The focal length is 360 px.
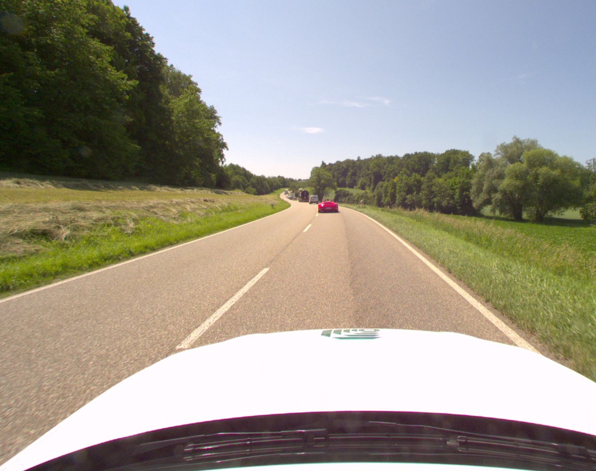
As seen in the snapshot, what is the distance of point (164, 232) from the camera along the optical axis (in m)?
15.8

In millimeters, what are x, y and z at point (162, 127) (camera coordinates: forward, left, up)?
(46603, 16638, 13549)

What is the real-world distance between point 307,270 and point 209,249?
4.69 m

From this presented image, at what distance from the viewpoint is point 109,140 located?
2897 centimetres

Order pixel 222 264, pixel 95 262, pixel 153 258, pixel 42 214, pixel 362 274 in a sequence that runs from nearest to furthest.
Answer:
pixel 362 274, pixel 222 264, pixel 95 262, pixel 153 258, pixel 42 214

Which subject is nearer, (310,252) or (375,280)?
(375,280)

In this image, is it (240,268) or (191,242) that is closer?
(240,268)

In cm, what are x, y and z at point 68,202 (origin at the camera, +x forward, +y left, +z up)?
(1444, 824, 130)

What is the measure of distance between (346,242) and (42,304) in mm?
7673

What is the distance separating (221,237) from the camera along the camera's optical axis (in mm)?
14639

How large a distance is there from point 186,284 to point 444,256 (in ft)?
17.0

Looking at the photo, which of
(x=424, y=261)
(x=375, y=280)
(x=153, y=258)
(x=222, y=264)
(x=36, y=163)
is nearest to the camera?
(x=375, y=280)

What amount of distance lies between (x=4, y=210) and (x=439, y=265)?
12.1 metres

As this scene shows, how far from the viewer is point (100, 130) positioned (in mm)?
30742

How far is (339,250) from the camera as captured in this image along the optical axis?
994 cm

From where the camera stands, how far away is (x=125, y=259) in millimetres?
10348

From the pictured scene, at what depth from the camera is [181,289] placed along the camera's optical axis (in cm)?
648

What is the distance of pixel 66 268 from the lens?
8.62 meters

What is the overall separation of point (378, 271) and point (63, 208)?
11995 millimetres

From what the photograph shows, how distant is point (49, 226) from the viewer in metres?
11.7

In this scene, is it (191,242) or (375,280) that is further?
(191,242)

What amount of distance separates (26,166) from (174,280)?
80.8 ft

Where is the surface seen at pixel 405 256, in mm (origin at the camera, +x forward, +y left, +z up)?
(8669, -2675, -503)
